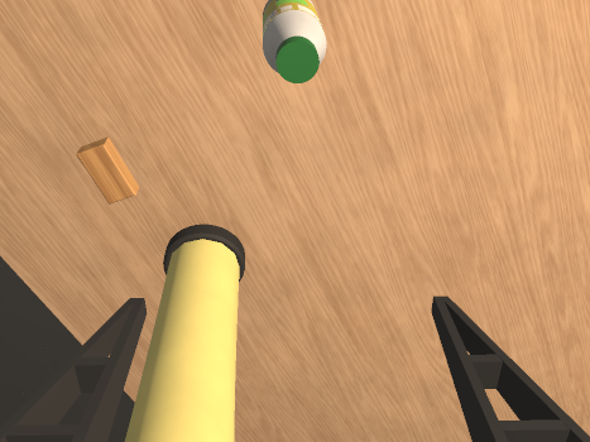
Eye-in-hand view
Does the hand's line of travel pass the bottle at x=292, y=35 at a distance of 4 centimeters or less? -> yes
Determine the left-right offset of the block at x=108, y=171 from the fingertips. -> left 17.9 centimeters
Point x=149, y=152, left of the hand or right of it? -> left
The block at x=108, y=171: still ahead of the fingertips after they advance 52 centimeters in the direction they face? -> no
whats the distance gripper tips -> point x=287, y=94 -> about 39.2 centimeters
